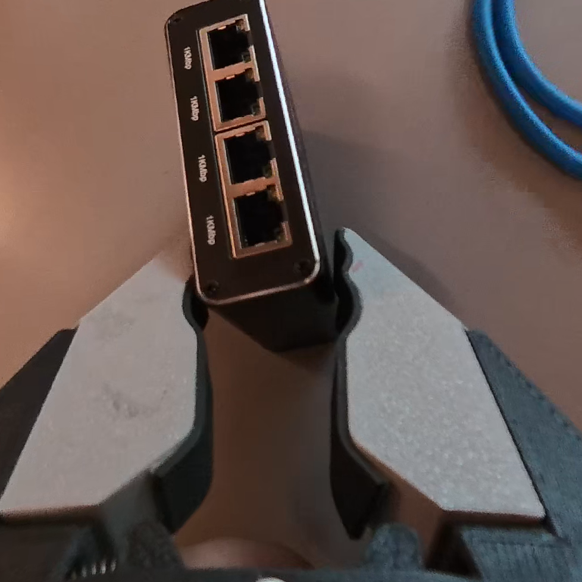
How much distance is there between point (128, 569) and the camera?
5.5 cm

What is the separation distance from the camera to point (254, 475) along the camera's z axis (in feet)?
0.493

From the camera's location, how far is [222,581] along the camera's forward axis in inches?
2.09

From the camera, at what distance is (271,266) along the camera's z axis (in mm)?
101

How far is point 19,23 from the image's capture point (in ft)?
0.743

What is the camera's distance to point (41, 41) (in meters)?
0.220

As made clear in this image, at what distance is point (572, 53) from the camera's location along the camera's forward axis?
0.171 meters
